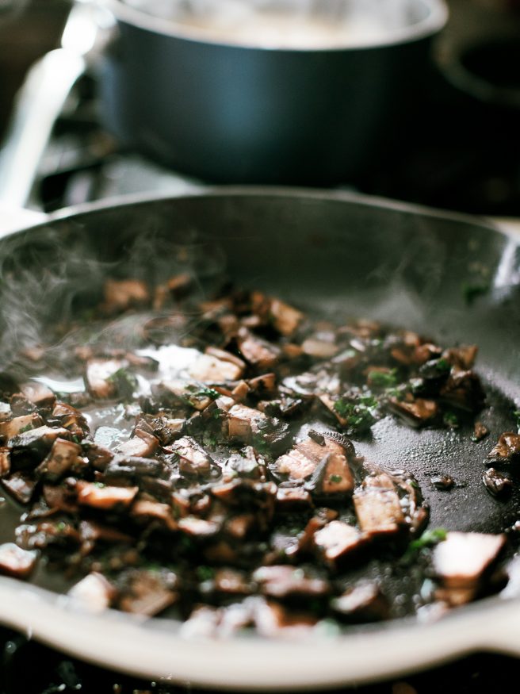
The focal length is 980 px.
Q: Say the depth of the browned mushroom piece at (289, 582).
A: 32.9 centimeters.
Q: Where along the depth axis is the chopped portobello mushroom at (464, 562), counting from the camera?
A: 34.6 centimeters.
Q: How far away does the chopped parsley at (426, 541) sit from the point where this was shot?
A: 36.1 centimeters.
